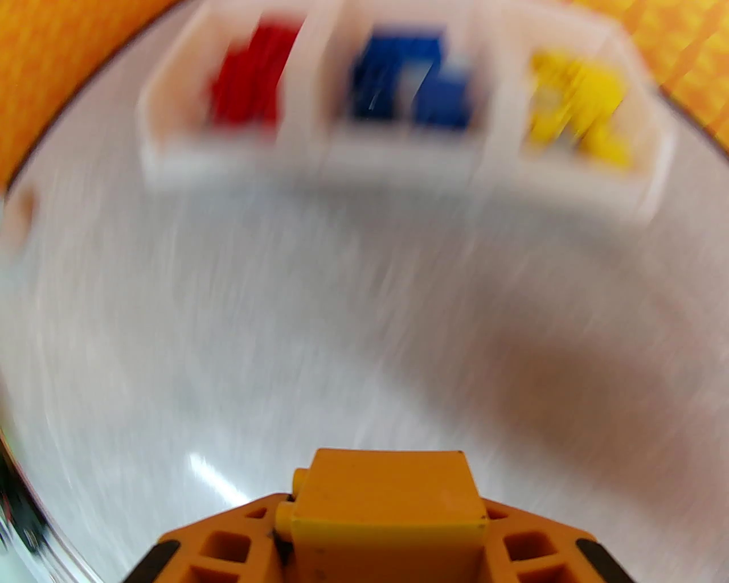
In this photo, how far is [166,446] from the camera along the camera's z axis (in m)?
0.217

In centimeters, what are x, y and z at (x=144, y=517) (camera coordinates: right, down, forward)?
(-15.9, 14.6, 20.4)

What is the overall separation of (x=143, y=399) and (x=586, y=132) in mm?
378

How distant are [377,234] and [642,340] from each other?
0.204 metres

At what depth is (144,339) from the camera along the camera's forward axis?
0.773ft

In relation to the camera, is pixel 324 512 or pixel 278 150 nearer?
pixel 324 512

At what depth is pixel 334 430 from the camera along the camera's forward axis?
0.711ft

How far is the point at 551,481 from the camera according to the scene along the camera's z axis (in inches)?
7.93

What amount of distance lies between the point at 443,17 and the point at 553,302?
24.3 centimetres

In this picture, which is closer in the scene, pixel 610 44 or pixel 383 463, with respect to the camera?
pixel 383 463

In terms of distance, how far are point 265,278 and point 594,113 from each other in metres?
0.280

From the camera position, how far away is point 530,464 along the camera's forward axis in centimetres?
20.5

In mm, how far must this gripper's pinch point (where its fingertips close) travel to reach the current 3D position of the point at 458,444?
135

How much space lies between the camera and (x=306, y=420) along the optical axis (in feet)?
0.717

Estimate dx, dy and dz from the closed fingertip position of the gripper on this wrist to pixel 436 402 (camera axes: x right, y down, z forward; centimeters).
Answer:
(3.8, 0.4, 12.8)

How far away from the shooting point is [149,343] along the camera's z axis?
23.5cm

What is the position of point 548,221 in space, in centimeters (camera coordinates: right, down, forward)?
(12.7, -6.4, 24.2)

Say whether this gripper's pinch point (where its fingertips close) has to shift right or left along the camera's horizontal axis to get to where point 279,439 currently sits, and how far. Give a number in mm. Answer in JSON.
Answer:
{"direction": "left", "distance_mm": 55}

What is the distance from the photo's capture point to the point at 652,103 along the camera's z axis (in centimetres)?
18.0

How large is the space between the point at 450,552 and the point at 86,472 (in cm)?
29.1

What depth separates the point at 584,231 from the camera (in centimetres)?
23.9

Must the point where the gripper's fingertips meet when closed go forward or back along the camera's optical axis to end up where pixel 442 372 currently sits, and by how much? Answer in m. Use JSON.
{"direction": "forward", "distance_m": 0.132}

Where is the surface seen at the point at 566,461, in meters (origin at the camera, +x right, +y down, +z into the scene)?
(0.126, 0.095, 0.204)

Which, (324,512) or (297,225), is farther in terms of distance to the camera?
(297,225)

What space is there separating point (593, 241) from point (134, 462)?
1.196 ft
